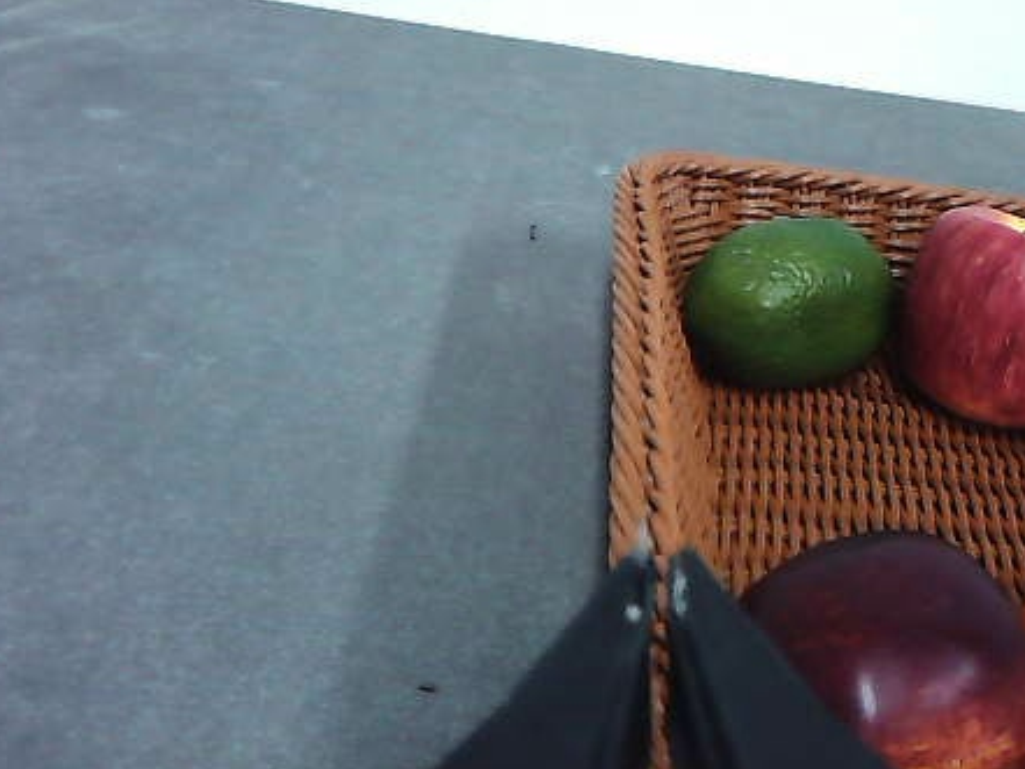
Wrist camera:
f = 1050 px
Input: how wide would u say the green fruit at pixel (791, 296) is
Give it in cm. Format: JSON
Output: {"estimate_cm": 7.1}
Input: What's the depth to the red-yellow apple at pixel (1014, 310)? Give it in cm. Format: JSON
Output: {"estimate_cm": 33.3}
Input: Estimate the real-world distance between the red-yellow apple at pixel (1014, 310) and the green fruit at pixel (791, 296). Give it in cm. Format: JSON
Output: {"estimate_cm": 7.0}
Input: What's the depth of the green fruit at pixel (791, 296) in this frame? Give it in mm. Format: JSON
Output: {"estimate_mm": 337}
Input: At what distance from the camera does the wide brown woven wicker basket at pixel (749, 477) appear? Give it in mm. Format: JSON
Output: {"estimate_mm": 326}
